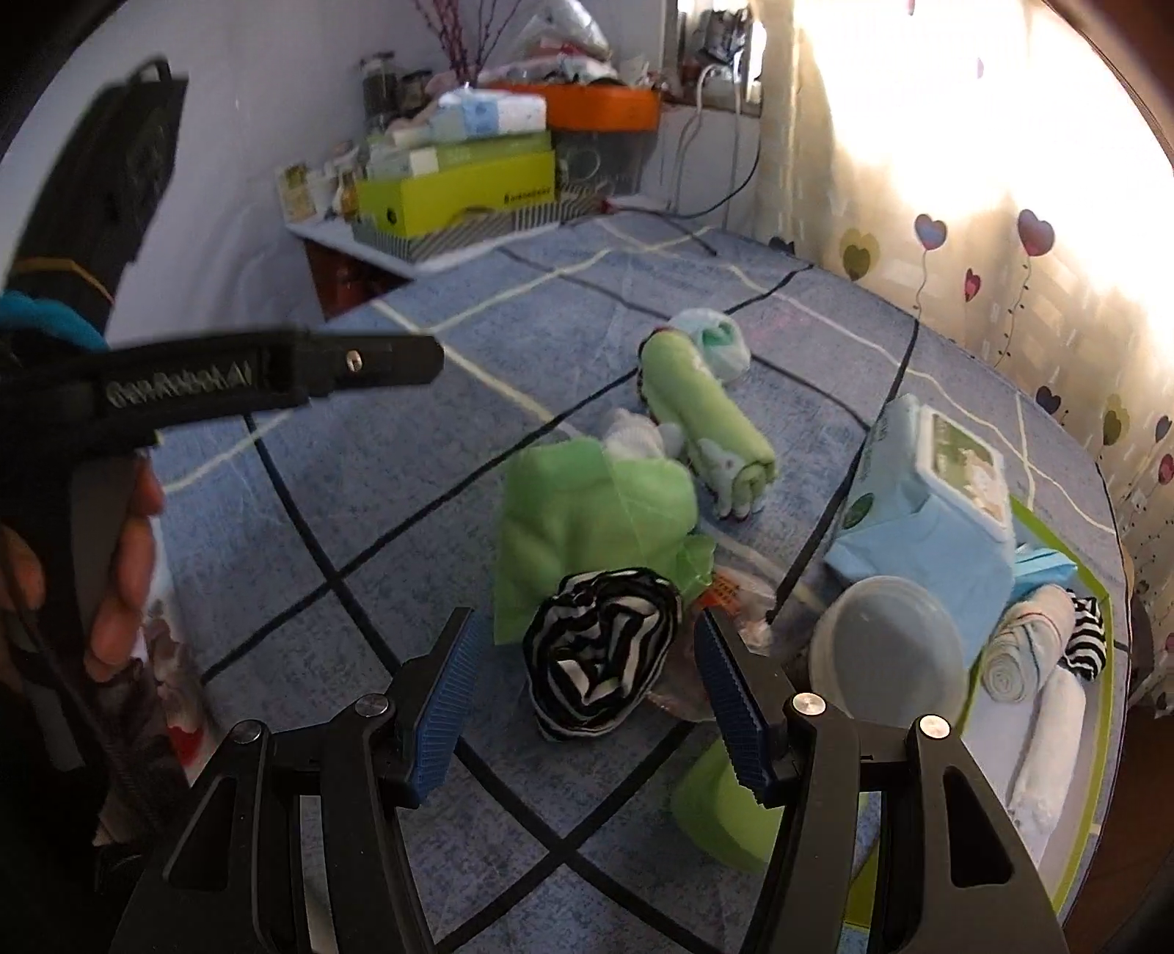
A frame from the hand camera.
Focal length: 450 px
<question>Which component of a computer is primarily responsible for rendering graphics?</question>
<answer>The graphics processing unit (GPU)</answer>
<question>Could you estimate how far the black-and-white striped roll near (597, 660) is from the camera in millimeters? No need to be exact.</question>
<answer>Around 155 millimeters</answer>
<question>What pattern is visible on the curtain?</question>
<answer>The curtain is decorated with heart-shaped balloons on strings.</answer>
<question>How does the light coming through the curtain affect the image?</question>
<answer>The bright light overexposes the upper part of the curtain.</answer>
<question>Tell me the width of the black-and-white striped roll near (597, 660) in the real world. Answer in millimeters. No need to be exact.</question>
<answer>Around 54 millimeters</answer>
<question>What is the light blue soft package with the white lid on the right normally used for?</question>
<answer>Holding and dispensing wet wipes</answer>
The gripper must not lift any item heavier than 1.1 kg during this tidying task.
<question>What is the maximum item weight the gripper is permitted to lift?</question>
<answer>1.1 kg</answer>
